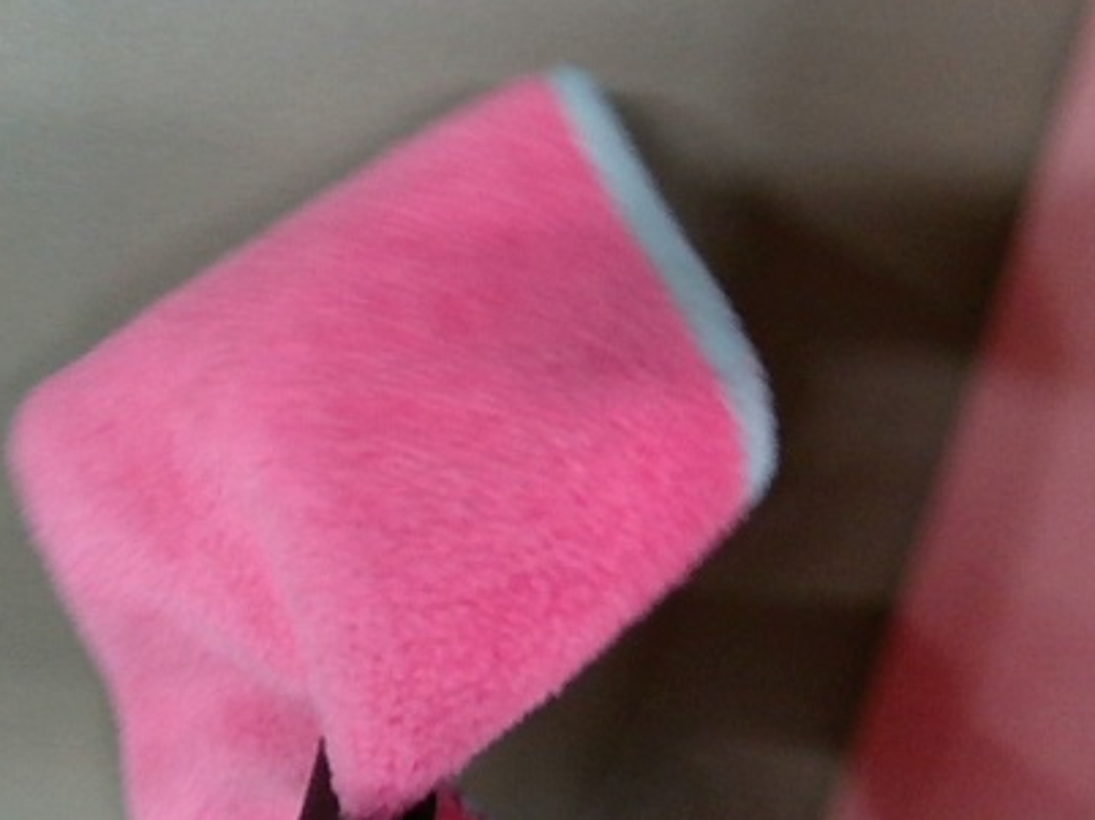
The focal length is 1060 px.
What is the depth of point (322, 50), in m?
0.185
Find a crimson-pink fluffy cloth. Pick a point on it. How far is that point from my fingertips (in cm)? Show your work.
Where the fingertips would meet: at (383, 796), depth ≈ 16.4 cm
Crimson-pink fluffy cloth: at (358, 491), depth ≈ 15.6 cm
Ahead = object depth − fingertip depth = 15.6 − 16.4 = -0.8 cm
Right of the fingertips ≈ -0.3 cm
Down from the fingertips ≈ -4.8 cm
Total distance = √(ahead² + right² + down²) = √((-0.8)² + (-0.3)² + (-4.8)²) = 4.9 cm
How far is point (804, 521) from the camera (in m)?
0.208
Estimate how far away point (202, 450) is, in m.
0.173
